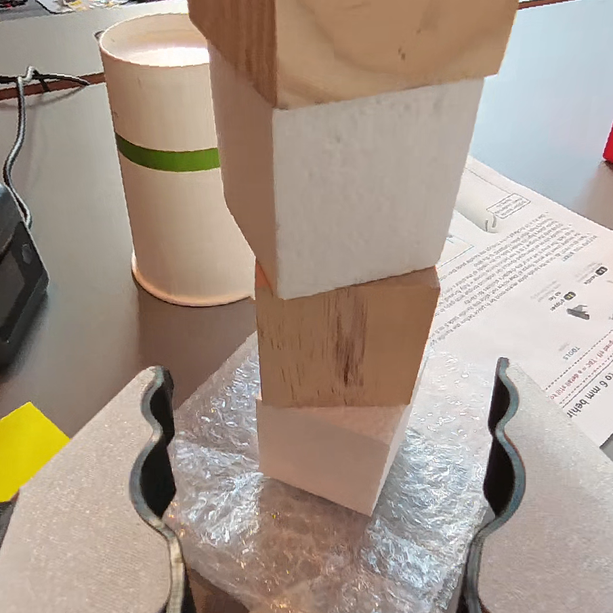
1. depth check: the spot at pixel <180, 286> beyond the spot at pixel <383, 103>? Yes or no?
Yes
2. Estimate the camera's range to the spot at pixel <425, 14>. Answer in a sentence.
The spot at pixel <425, 14> has a depth from the camera of 10.9 centimeters.
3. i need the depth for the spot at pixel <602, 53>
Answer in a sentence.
The estimated depth of the spot at pixel <602, 53> from the camera is 59.7 centimeters.
